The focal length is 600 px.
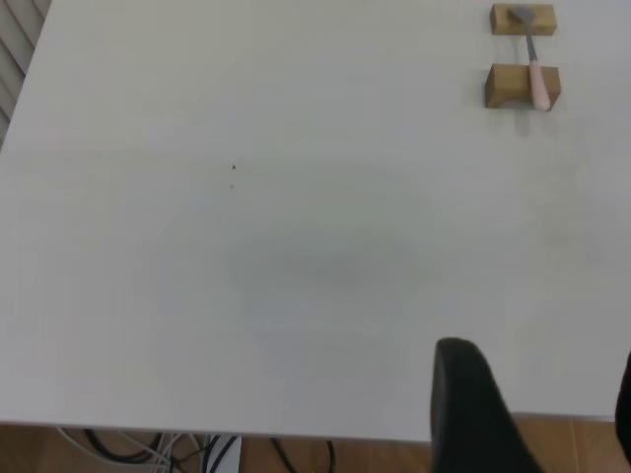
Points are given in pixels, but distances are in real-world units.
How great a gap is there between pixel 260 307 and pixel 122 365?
4.57 inches

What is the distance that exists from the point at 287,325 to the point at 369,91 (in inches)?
9.86

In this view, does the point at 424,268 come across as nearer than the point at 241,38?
Yes

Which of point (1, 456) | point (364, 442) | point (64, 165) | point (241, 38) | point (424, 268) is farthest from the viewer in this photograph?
point (1, 456)

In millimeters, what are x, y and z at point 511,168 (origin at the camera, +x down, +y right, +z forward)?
(-68, 171, 551)

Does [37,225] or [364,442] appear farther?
[37,225]

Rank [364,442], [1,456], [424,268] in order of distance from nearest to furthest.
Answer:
[364,442] → [424,268] → [1,456]

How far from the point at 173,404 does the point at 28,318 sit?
0.470 ft

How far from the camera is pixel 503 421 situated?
9.2 cm

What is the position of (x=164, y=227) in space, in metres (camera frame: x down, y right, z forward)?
(-0.014, -0.139, 0.530)

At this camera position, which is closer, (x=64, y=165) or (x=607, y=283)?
(x=607, y=283)

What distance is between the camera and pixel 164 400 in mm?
467

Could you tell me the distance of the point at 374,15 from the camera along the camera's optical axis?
0.634m

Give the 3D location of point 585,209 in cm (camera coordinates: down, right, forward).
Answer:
(-3.0, 22.9, 53.1)

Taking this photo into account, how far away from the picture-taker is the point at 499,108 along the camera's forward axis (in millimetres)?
580

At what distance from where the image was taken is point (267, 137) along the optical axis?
57.0 centimetres

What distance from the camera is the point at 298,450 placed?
1.434m

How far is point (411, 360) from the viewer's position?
1.562ft

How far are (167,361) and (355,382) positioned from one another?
0.149m

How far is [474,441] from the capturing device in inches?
3.39

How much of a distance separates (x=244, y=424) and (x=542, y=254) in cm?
28.2

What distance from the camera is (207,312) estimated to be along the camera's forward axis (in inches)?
19.51

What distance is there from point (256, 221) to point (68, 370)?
0.631 ft
